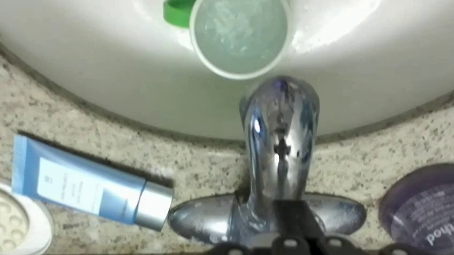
To shift a digital zoom from framing the chrome tap near (281, 140) to framing the purple soap bottle near (439, 215), which horizontal direction must the view pan in the image, right or left?

Right

Poking the purple soap bottle near (439, 215) so it moves away from the image's vertical centre line: right or left side?

Left

If a hook dragged the blue tube near (85, 183) horizontally until it lined up with the picture's centre, would it move left or right?

Right

If a banner gradually covered the image from the bottom up, which of the blue tube near (85, 183) or the chrome tap near (281, 140) would be hidden first?

The blue tube

Hauling the blue tube near (85, 183) over to the chrome tap near (281, 140), which side of the blue tube near (85, 183) is the trailing side, left or right?

Left

